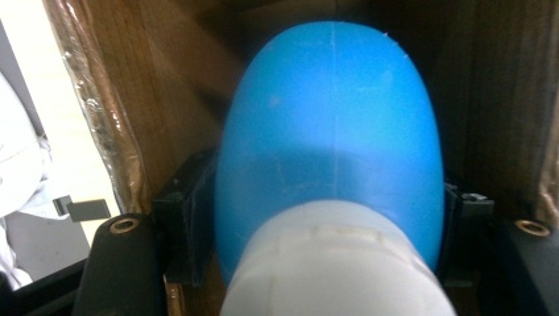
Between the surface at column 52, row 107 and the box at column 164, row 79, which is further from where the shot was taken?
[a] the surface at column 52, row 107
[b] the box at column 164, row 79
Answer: a
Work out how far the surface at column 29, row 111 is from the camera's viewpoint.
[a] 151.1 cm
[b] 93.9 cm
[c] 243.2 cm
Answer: b
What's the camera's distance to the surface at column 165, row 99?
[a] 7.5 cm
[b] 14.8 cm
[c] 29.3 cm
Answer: a
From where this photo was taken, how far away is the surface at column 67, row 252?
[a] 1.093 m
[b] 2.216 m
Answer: a
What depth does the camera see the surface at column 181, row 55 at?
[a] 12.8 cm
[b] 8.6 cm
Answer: b
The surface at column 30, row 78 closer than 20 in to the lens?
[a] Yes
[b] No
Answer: a
